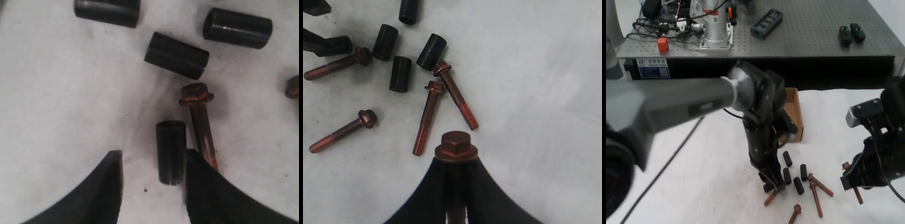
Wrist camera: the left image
the short black tube sleeve at [171, 151] distance to camera:
5 inches.
distance camera to the spot at pixel [166, 212]:
6 inches.
viewer distance to the spot at pixel [141, 116]:
6 inches.
the spot at pixel [72, 86] camera depth:
5 inches.
the spot at pixel [53, 120] depth estimate:
5 inches.
camera range to the spot at pixel [90, 31]:
5 inches.
